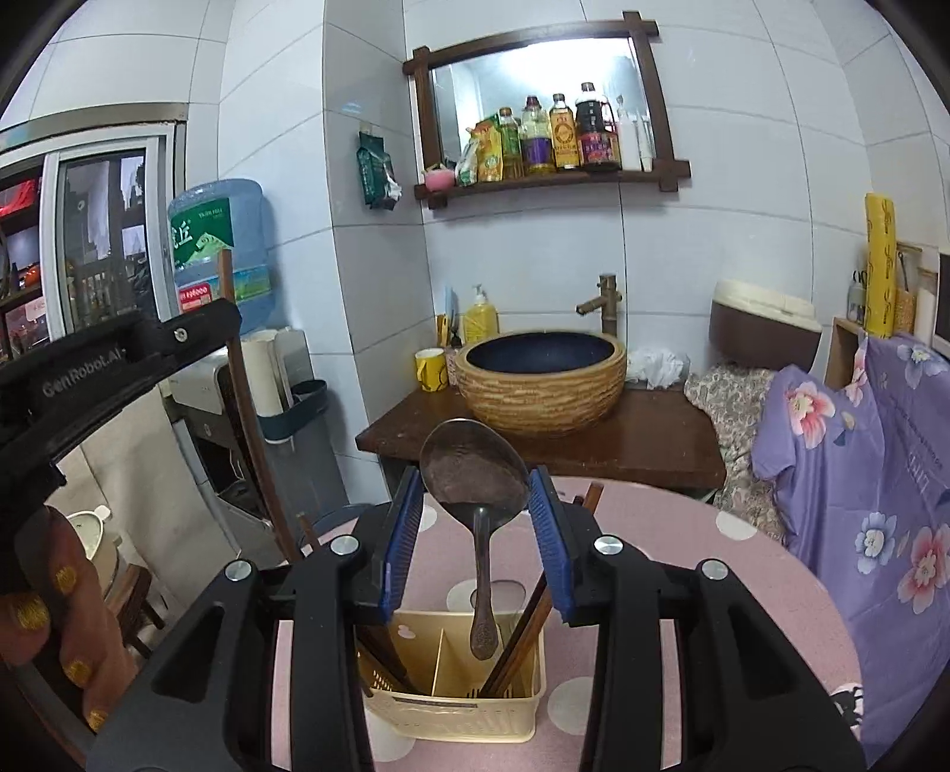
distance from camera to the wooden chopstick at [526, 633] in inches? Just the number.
7.6
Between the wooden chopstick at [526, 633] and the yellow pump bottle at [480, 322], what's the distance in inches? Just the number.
35.0
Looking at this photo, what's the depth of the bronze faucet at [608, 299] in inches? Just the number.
33.3
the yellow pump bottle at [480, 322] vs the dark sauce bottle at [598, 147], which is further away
yellow pump bottle
